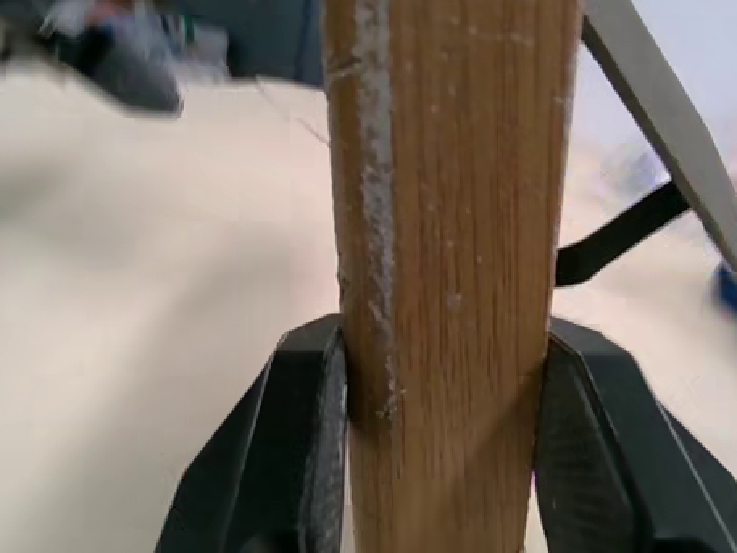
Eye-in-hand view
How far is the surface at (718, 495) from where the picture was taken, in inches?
2.4 inches

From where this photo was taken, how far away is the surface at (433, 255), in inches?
3.1 inches

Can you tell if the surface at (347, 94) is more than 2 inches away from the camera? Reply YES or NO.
YES

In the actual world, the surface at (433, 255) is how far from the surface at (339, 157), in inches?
0.6 inches

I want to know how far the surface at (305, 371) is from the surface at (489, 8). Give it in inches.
1.8 inches

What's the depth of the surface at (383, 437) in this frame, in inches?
3.4 inches

